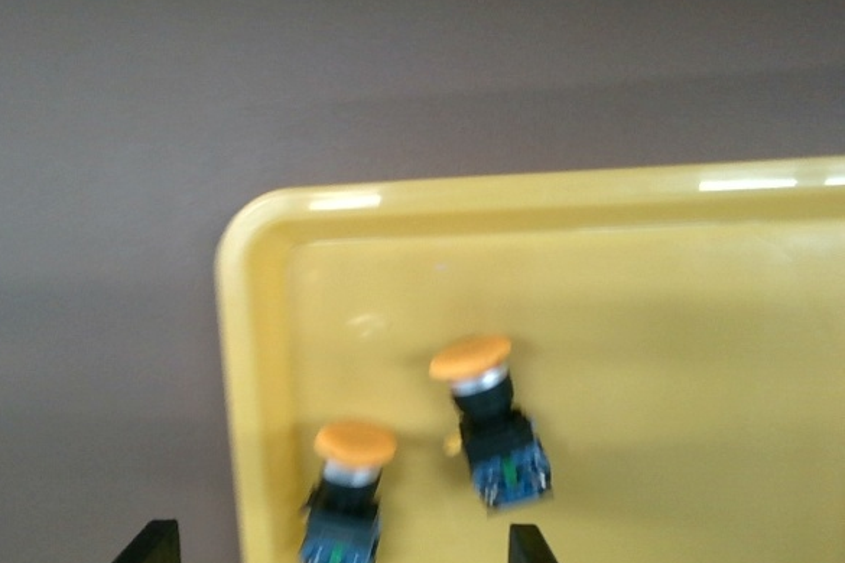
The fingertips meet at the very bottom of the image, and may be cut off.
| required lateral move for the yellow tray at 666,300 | right |
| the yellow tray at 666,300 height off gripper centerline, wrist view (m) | up 0.063 |
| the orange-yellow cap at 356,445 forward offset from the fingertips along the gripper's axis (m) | 0.108 |
